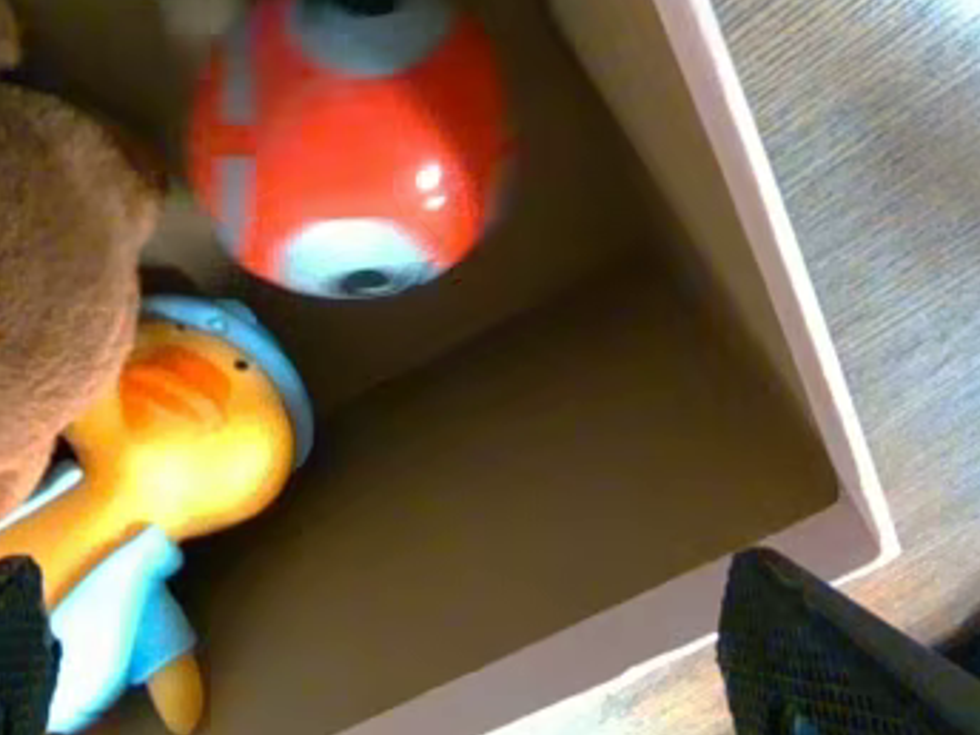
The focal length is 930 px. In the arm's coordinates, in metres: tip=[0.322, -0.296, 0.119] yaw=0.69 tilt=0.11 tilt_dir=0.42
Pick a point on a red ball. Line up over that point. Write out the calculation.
Red ball: at (351, 143)
Spot straight below the gripper: (347, 267)
Error right in the picture ≈ 0.001 m
Error up in the picture ≈ 0.023 m
Picture right, in the arm's axes = (cos(yaw), sin(yaw)) = (cos(0.69), sin(0.69)) = (0.771, 0.637)
Picture up, in the arm's axes = (-sin(yaw), cos(yaw)) = (-0.637, 0.771)
Move = error right * picture right + error up * picture up = 0.001 * (0.771, 0.637) + 0.023 * (-0.637, 0.771) = (-0.014, 0.018) m
Target = tip + move = (0.322, -0.296) + (-0.014, 0.018) = (0.308, -0.278) m
Distance to move = sqrt((-0.014)^2 + 0.018^2) = 0.023 m
Already lined up (within 0.02 m)? 0.023 >= 0.02, so no
